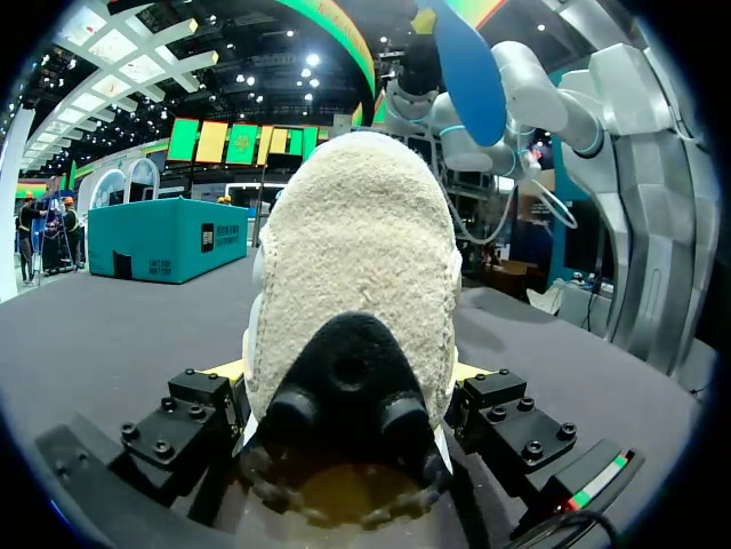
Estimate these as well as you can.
Does the spot at column 187, row 109 or the spot at column 202, row 267 sit farther from the camera?
(A) the spot at column 202, row 267
(B) the spot at column 187, row 109
B
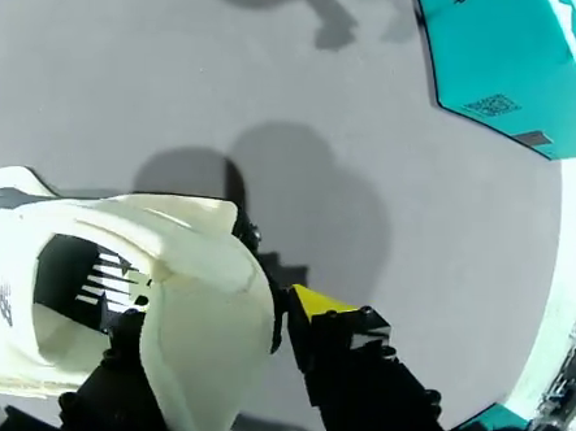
Does the spot at column 475, row 216 or the spot at column 138, row 56 sit farther from the camera?
(A) the spot at column 138, row 56
(B) the spot at column 475, row 216
B
